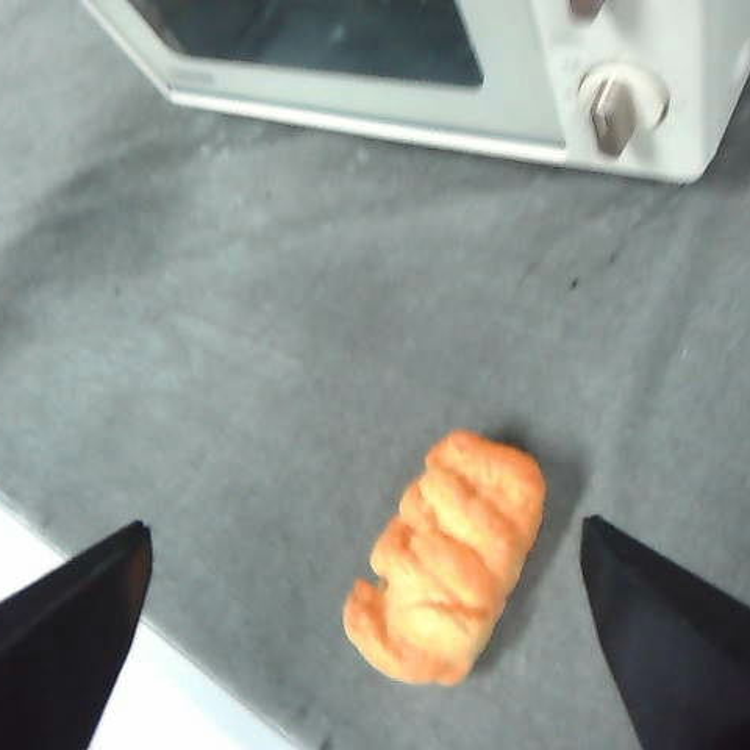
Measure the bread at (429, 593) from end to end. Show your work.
Physical size ≈ 10.2 cm
Edges: (389, 675), (504, 446)
Size in pixels = √((504 - 389)² + (675 - 446)²) = 256 px
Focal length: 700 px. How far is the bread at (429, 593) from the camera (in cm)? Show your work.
Distance = focal length · physical size / size in pixels = 700 · 10.2 / 256 = 27.9 cm
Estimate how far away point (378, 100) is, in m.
0.389
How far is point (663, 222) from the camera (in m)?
0.346
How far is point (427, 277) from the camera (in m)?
0.388
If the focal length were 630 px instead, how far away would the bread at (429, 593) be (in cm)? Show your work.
Distance = focal length · physical size / size in pixels = 630 · 10.2 / 256 = 25.1 cm
